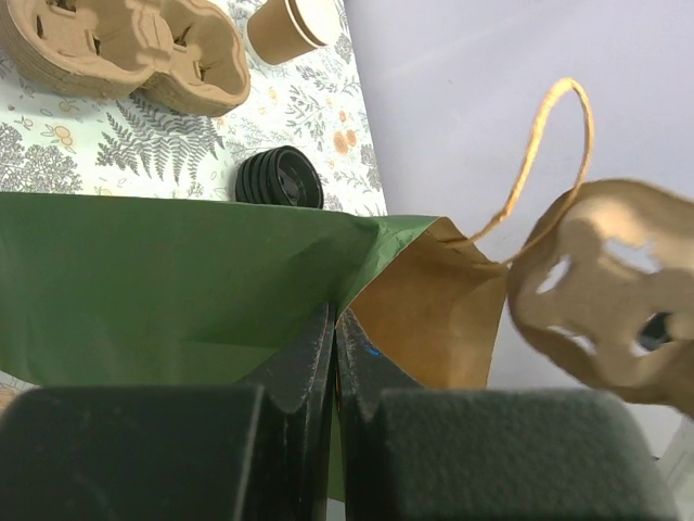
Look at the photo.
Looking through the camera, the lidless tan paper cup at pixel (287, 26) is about 19.9 inches away.
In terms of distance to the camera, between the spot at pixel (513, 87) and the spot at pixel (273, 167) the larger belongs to the spot at pixel (513, 87).
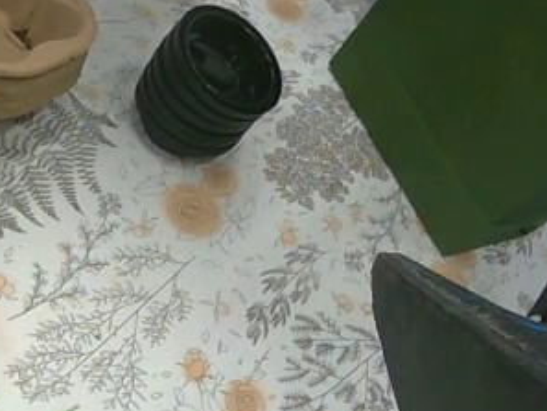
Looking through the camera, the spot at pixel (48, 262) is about 17.5 inches away.
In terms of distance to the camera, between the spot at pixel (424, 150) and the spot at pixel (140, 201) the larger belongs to the spot at pixel (424, 150).
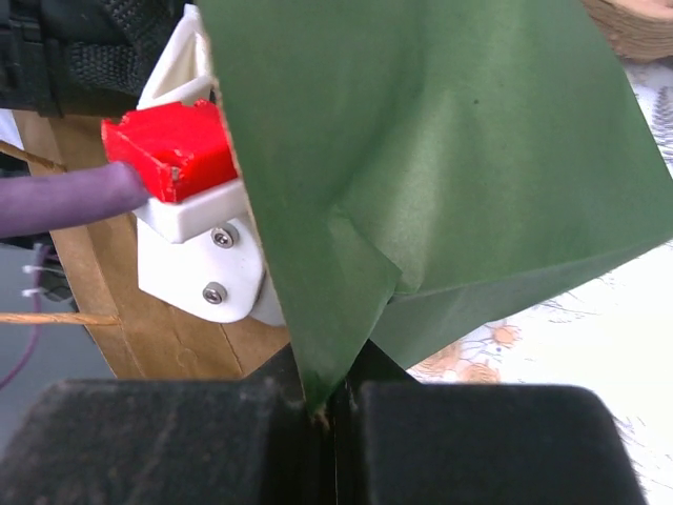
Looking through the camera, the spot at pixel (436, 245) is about 4.6 inches away.
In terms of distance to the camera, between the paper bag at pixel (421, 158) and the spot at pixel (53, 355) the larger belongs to the spot at pixel (53, 355).
